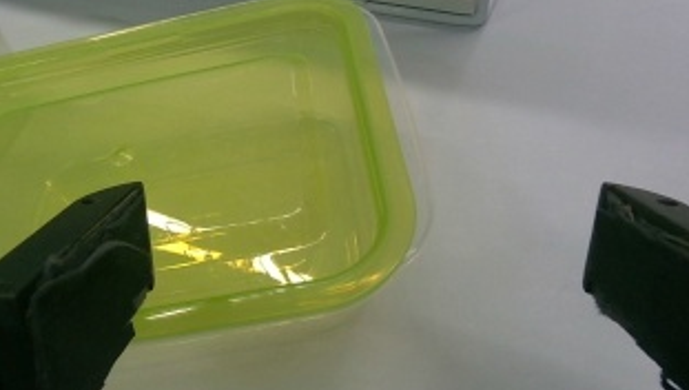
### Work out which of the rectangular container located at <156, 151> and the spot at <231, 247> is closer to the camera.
spot at <231, 247>

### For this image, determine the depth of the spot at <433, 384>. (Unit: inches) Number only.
5.4

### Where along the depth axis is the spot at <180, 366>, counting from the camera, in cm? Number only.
14.8

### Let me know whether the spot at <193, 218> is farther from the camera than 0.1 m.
Yep.

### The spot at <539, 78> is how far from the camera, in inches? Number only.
7.6

